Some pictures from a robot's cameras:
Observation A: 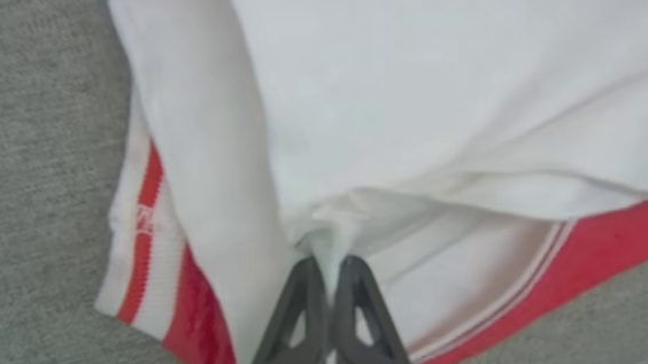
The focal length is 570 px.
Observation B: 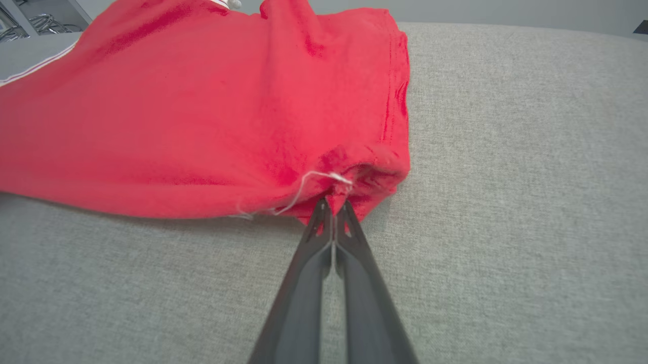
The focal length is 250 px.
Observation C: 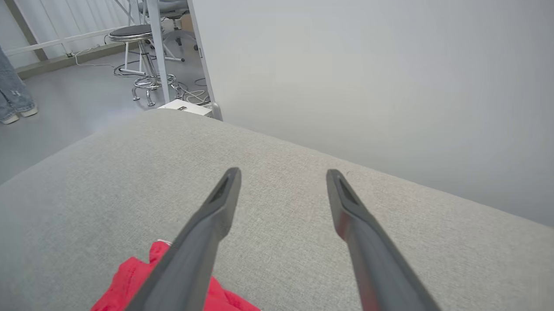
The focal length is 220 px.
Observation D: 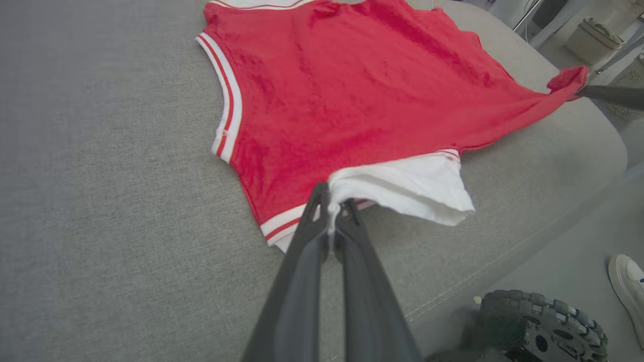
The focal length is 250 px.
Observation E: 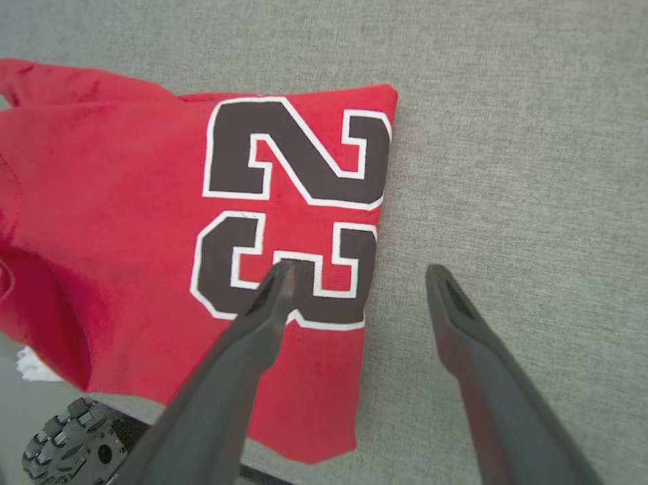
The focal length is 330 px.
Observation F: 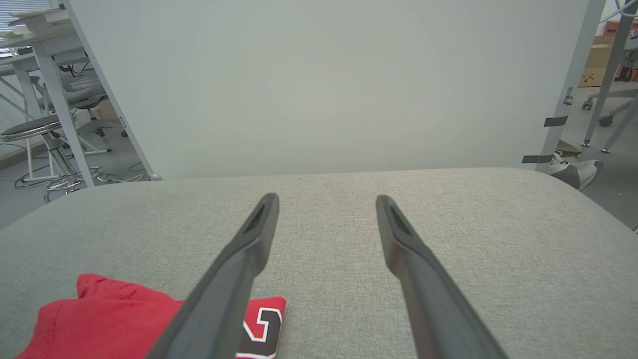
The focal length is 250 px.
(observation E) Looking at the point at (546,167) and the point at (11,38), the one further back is the point at (11,38).
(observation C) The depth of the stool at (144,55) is 56.1 inches.
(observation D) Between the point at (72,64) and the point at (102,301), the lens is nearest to the point at (102,301).
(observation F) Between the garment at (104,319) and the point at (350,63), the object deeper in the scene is the point at (350,63).
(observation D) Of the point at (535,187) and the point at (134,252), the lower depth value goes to the point at (134,252).
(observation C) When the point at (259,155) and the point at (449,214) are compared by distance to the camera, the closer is the point at (449,214).
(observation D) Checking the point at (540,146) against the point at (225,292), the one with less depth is the point at (225,292).
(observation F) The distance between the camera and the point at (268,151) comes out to 28.1 inches.
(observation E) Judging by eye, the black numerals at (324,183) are 5.2 inches from the camera.
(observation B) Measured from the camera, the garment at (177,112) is 7.3 inches away.
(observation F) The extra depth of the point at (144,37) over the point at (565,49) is 6.5 inches.
